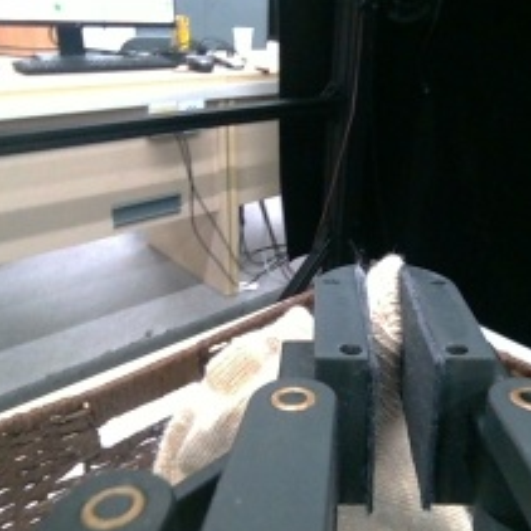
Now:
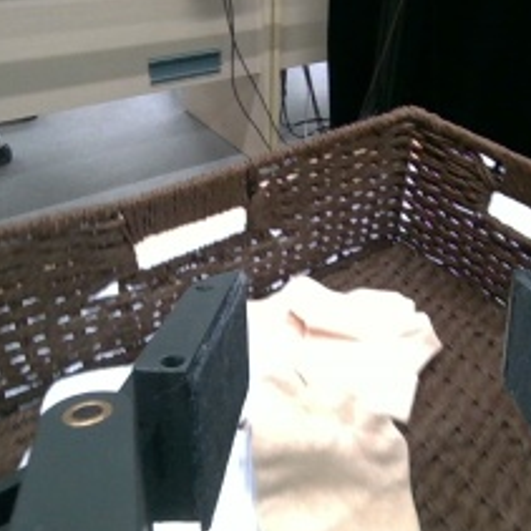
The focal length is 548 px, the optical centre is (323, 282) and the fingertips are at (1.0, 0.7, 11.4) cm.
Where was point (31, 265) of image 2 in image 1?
[4, 459]
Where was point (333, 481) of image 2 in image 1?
out of view
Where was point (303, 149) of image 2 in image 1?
[247, 325]
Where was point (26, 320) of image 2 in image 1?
out of view
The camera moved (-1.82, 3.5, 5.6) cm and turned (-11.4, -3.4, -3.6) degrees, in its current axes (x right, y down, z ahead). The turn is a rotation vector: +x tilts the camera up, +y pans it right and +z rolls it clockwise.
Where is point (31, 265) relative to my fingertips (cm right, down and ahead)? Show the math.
Same point in image 1: (4, 459)
Lens distortion: small
Corrected for the turn = (4, 459) rotated by (11.4, 3.4, 3.6) degrees = (51, 323)
Disparity in y = 323 - 265 = 58 px
Pixels from centre = 323 - 282 = 41 px
Depth = (focal length × move down - pixels from centre × move ahead) / disparity = (548 × 3.5 - 41 × 5.6) / 58 = (1918 - 229.6) / 58 = 1688.4 / 58 = 29.1 cm
Right of the camera = (x - centre x) × depth / focal length = (31 - 323) × 29.1 / 548 = -15.5 cm
Down from the camera = (y - centre y) × depth / focal length = (265 - 282) × 29.1 / 548 = -0.9 cm
Offset = (right, down, depth) - fingertips = (-15.5, -0.9, 29.1) - (1.0, 0.7, 11.4) = (-16.5, -1.6, 17.7) cm
Between the fingers? no
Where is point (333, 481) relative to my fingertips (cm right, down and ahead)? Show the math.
Same point in image 1: out of view, so can't triangulate
Depth ≈ 27.2 cm
Right of the camera = (x - centre x) × depth / focal length = (333 - 323) × 27.2 / 548 = 0.5 cm
Down from the camera = (y - centre y) × depth / focal length = (481 - 282) × 27.2 / 548 = 9.9 cm
Offset = (right, down, depth) - fingertips = (0.5, 9.9, 27.2) - (1.0, 0.7, 11.4) = (-0.5, 9.2, 15.8) cm
Between the fingers? no
